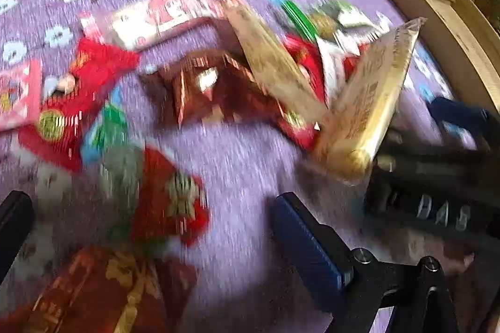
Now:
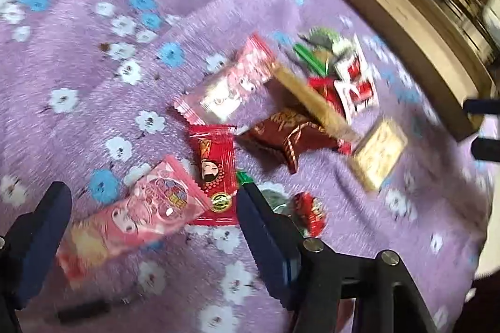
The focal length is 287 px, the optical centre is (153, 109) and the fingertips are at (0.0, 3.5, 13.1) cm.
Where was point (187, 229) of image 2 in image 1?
[12, 149]
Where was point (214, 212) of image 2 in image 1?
[40, 137]
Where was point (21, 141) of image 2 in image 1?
out of view
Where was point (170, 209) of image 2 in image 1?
out of view
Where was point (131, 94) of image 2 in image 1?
[58, 9]
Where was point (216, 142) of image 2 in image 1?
[93, 58]
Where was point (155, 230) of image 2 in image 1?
out of view
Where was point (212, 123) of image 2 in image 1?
[111, 44]
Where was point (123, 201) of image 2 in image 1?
out of view
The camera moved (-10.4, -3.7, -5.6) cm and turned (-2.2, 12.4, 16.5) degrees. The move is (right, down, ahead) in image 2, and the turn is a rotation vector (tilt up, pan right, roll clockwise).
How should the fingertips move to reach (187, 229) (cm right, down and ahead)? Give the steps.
Same point in image 1: (12, 149)
Lens distortion: large, but it mostly cancels out here
With the camera's turn undone = (12, 149) rotated by (2.2, -12.4, -16.5) degrees = (-54, 196)
Disparity in x = -54 − 187 = -241 px
Pixels from centre = -54 − 153 = -207 px
Depth = (focal length × move right − pixels from centre × move ahead) / disparity = (287 × (-10.4) − (-207) × (-5.6)) / (-241) = (-2984.8 − 1159.2) / (-241) = -4144 / (-241) = 17.2 cm
Right of the camera ≈ 2.2 cm
Down from the camera ≈ 7.7 cm
Offset = (right, down, depth) − fingertips = (2.2, 7.7, 17.2) − (0.0, 3.5, 13.1) = (2.2, 4.2, 4.1) cm
Would closing now pinch that exact spot? no
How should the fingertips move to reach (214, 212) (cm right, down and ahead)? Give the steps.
Same point in image 1: (40, 137)
Lens distortion: small
With the camera's turn undone = (40, 137) rotated by (2.2, -12.4, -16.5) degrees = (-25, 172)
Disparity in x = -25 − 214 = -239 px
Pixels from centre = -25 − 153 = -178 px
Depth = (focal length × move right − pixels from centre × move ahead) / disparity = (287 × (-10.4) − (-178) × (-5.6)) / (-239) = (-2984.8 − 996.8) / (-239) = -3981.6 / (-239) = 16.7 cm
Right of the camera ≈ 3.8 cm
Down from the camera ≈ 6.4 cm
Offset = (right, down, depth) − fingertips = (3.8, 6.4, 16.7) − (0.0, 3.5, 13.1) = (3.8, 2.9, 3.6) cm
Would closing now pinch that exact spot? no
